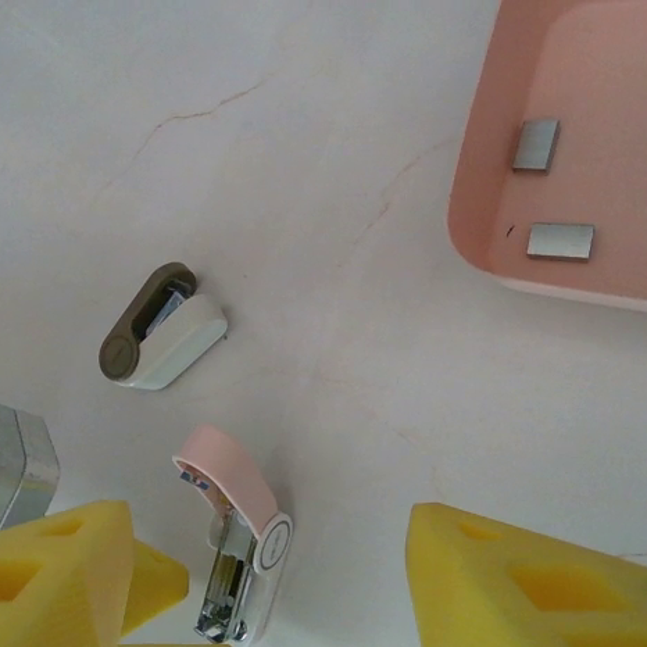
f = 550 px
Q1. Please report the distance between the fingertips and the brown-and-white stapler at (x=161, y=332). Answer in m. Leave out the unit.
A1. 0.177

Q2. The pink tray at (x=488, y=236): still ahead of the fingertips after they advance 0.22 metres in the direction they face? True or false?
A2. false

Q3. How big is the sideways gap from the hand to the pink tray at (x=488, y=236), and which way (m)? Leave out the unit. Positive means right.
A3. 0.084

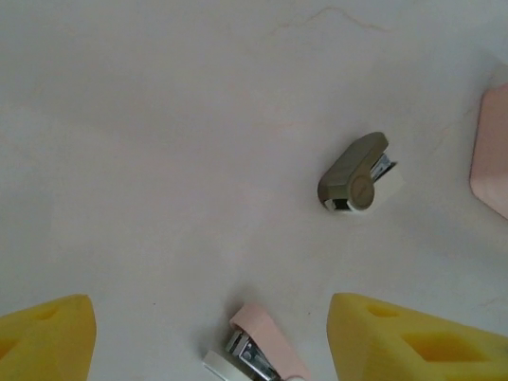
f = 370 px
Q4. Please report the distance between the fingertips and the olive-and-white stapler at (x=358, y=174). Answer in m. Leave out the unit.
A4. 0.181

Q5. The pink tray at (x=492, y=150): still ahead of the fingertips after they advance 0.11 metres in the direction they face? True or false?
A5. true

Q6. How big is the sideways gap from the hand to the pink tray at (x=492, y=150), and which way (m)? Leave out the unit. Use signs: + is right.
A6. 0.255

